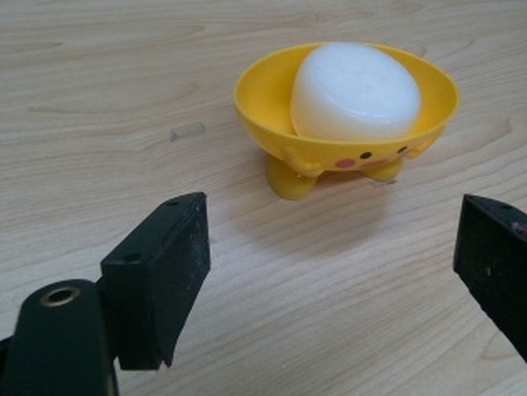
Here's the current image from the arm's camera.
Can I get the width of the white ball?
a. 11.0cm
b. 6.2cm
b. 6.2cm
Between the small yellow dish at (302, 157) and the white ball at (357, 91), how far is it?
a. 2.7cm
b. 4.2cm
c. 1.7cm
b. 4.2cm
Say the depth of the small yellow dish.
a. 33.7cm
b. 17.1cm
b. 17.1cm
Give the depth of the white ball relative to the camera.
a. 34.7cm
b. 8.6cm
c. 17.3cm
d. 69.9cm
c. 17.3cm
